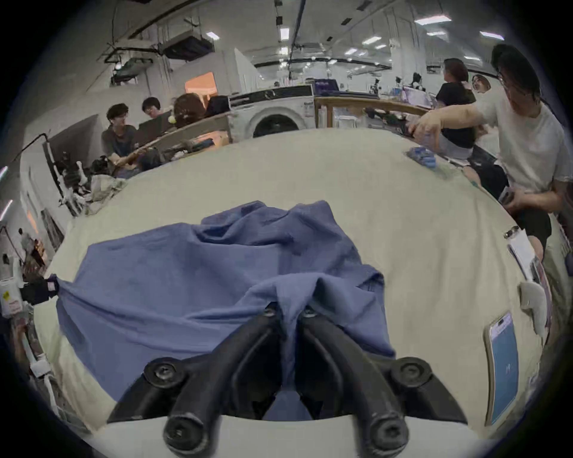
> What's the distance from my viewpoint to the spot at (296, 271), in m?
0.164 metres
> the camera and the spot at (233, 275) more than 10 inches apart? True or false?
false
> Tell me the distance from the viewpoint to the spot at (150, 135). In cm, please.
100.7 centimetres
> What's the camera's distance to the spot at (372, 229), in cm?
21.5 centimetres
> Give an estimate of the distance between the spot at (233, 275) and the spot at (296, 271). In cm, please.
6.2 centimetres
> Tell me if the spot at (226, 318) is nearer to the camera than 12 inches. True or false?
true
